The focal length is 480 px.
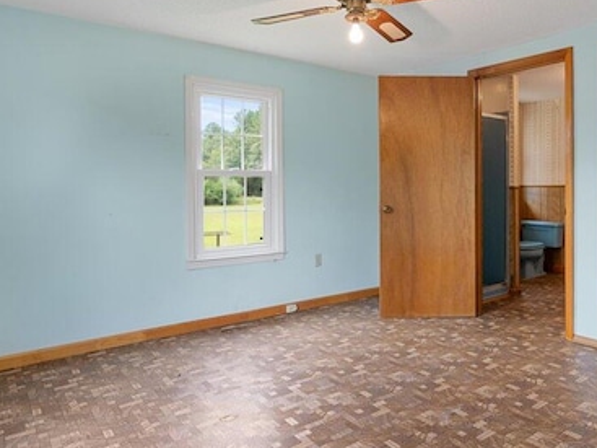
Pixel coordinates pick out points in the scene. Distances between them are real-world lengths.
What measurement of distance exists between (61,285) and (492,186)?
3.86 metres

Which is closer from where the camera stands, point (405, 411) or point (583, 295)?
point (405, 411)

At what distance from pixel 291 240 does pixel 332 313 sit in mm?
787

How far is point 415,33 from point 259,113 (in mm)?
1651

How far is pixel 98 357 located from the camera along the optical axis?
3.72m

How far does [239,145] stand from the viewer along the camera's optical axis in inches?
174

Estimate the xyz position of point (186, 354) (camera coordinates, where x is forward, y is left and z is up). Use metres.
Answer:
(3.69, 0.76, -0.91)

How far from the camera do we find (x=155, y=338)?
13.3 feet

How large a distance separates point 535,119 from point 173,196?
4.88 meters

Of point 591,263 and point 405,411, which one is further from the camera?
point 591,263

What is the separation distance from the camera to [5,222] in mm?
3507

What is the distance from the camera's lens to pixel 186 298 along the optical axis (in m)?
4.20

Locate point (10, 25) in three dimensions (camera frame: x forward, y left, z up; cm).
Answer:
(342, 186, 132)

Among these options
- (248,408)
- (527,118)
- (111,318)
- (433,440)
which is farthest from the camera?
(527,118)

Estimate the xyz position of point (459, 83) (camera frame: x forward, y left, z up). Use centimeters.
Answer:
(411, -147, 127)

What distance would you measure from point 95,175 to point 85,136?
0.94 ft

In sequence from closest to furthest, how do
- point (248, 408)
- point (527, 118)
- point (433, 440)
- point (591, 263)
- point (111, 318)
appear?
1. point (433, 440)
2. point (248, 408)
3. point (591, 263)
4. point (111, 318)
5. point (527, 118)

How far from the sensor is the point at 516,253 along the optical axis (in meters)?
4.94

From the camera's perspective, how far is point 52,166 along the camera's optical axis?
11.9ft

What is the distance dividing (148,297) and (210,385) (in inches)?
47.0

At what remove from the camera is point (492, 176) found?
187 inches

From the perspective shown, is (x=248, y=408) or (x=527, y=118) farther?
(x=527, y=118)

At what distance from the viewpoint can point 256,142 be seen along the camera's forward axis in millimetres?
4505
